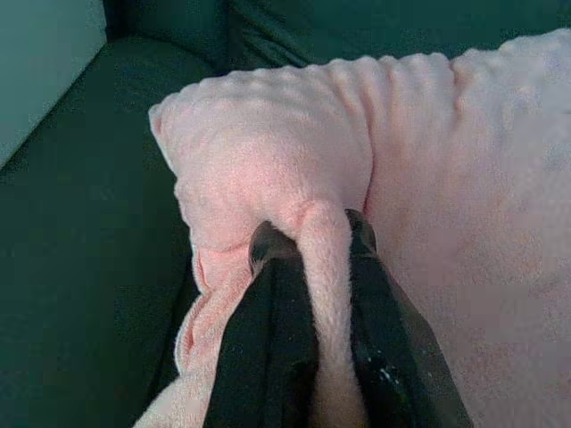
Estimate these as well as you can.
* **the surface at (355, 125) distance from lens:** 13 cm
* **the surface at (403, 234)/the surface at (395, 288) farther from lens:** the surface at (403, 234)
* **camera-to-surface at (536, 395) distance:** 9 cm
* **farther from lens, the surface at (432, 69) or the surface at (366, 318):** the surface at (432, 69)
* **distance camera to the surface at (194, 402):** 7 cm
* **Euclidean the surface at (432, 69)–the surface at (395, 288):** 12 cm
